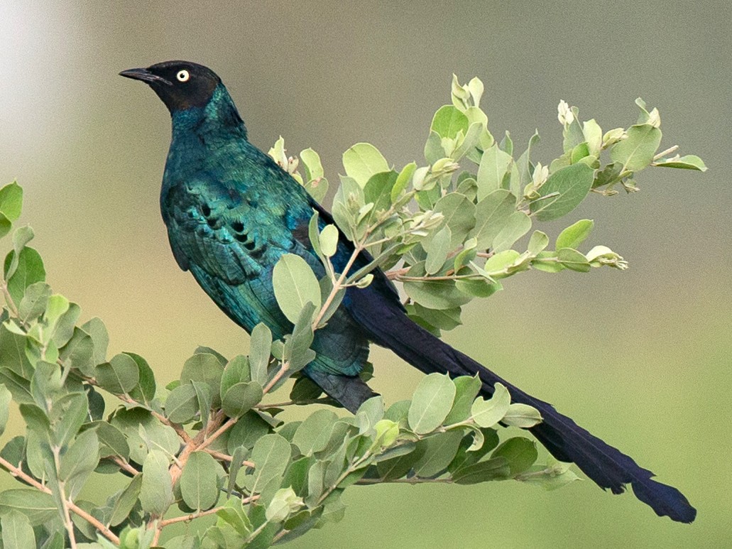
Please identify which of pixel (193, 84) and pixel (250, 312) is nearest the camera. Pixel (250, 312) is the nearer one.
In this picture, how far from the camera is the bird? The bird sits about 686mm away.
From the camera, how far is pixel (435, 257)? Maybe 564mm.
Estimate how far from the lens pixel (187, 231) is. It's 713mm away.
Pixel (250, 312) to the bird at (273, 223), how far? It's about 43mm.
